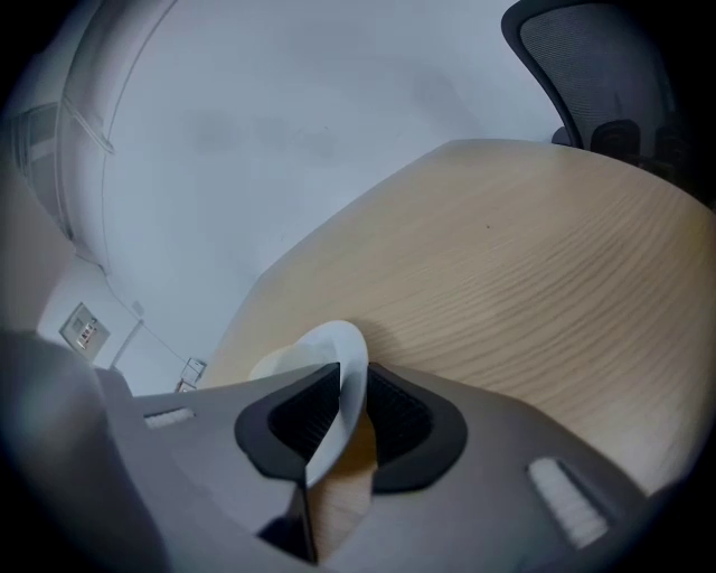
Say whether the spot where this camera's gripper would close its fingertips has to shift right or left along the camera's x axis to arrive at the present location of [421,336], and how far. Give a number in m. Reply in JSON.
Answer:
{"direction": "right", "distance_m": 0.052}

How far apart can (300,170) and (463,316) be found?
61.4cm

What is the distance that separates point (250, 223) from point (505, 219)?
76.3 cm

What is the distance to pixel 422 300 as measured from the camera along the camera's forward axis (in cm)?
13.3

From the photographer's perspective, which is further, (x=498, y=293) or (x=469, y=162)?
(x=469, y=162)

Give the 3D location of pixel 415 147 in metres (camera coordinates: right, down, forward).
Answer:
(0.185, -0.434, 0.439)

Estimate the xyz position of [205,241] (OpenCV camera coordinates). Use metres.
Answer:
(-0.723, -0.201, 0.635)

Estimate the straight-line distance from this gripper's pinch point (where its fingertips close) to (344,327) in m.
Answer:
0.03

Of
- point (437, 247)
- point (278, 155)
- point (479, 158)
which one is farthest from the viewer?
point (278, 155)

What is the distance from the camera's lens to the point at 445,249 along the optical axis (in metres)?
0.15

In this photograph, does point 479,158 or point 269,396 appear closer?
point 269,396

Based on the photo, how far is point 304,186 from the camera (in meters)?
0.52

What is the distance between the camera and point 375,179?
510mm

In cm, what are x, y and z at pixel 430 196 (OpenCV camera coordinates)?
(11.5, -13.8, 24.0)

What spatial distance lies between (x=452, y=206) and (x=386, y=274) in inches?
4.88

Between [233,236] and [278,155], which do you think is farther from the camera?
[233,236]

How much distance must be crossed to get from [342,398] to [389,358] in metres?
0.04

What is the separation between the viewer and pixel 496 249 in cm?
11.3

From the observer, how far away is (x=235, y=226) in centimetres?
60.2

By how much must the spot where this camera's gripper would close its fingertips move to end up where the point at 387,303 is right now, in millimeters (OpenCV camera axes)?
(35, -34, 49)

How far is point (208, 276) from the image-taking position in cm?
75.7

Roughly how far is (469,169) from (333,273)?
286 millimetres

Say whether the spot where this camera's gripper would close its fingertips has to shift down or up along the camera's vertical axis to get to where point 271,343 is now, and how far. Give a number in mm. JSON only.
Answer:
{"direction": "down", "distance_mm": 45}

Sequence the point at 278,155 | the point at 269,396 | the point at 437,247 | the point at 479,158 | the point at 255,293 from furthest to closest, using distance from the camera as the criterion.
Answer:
the point at 255,293 > the point at 278,155 > the point at 479,158 > the point at 437,247 > the point at 269,396

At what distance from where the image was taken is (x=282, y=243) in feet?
2.15

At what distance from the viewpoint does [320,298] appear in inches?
9.62

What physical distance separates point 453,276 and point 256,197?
0.69 m
